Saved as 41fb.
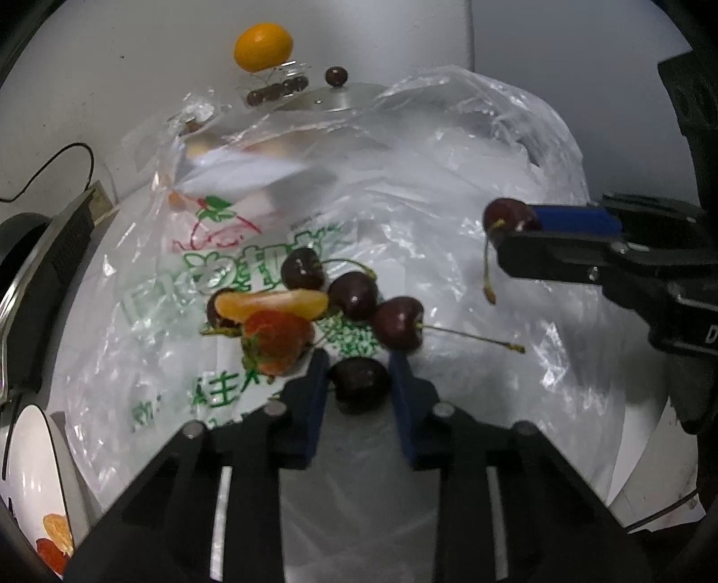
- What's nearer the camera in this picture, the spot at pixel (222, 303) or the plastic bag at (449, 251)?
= spot at pixel (222, 303)
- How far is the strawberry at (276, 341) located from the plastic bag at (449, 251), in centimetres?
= 10.7
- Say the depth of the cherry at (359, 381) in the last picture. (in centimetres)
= 11.0
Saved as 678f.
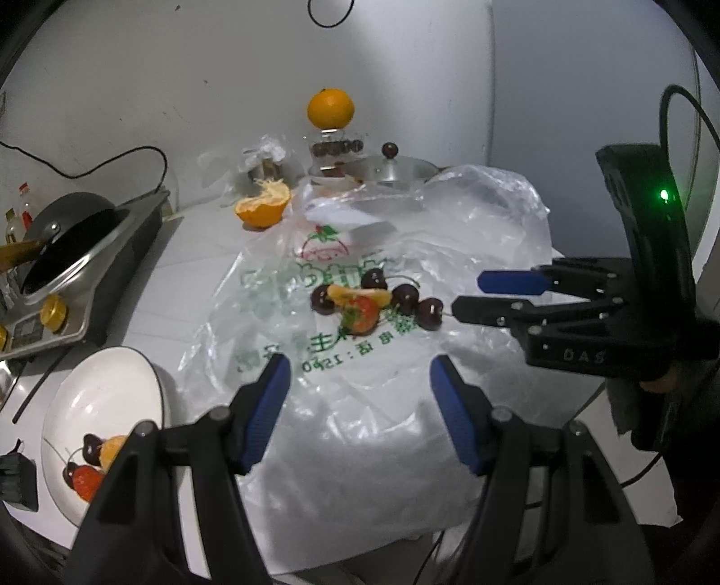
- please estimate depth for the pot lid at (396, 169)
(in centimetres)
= 43.0
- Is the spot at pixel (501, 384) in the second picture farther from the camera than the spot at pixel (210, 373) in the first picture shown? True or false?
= True.
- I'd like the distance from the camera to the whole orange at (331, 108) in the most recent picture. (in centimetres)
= 43.8
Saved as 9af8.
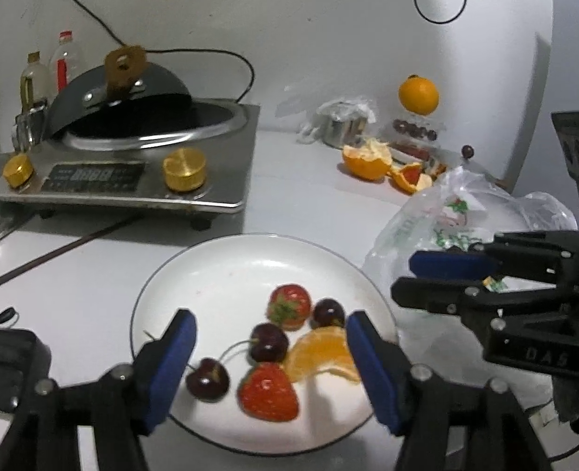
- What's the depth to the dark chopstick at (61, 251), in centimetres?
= 23.5
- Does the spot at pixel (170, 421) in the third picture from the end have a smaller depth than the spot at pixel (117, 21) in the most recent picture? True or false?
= True.
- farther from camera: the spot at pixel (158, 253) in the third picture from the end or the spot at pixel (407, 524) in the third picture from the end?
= spot at pixel (158, 253) in the third picture from the end
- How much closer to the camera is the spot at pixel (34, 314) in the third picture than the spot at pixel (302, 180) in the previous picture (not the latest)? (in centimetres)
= 45.0
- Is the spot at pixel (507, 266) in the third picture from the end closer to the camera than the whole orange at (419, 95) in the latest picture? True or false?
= True.
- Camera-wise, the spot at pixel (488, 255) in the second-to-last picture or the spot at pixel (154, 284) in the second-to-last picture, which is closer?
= spot at pixel (488, 255) in the second-to-last picture
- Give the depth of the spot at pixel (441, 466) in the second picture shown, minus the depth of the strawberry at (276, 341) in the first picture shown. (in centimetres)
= 2.7
